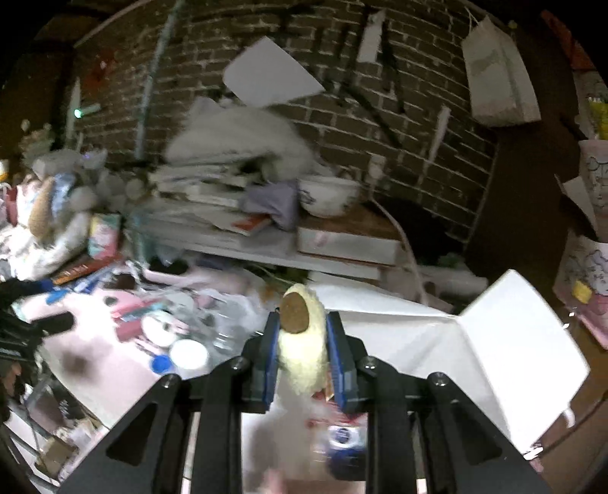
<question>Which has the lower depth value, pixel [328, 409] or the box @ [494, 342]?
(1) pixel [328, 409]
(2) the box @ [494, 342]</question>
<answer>2</answer>
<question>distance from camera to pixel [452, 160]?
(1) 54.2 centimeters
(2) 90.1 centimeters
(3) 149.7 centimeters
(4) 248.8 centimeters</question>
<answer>1</answer>
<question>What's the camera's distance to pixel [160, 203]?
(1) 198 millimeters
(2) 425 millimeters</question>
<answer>2</answer>
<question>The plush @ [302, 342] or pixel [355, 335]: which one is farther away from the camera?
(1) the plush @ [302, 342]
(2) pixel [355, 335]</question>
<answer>2</answer>
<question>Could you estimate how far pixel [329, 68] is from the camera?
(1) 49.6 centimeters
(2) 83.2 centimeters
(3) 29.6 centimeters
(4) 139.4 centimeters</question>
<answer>1</answer>
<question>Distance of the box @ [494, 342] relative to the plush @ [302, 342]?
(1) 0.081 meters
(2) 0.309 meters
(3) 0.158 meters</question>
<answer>3</answer>
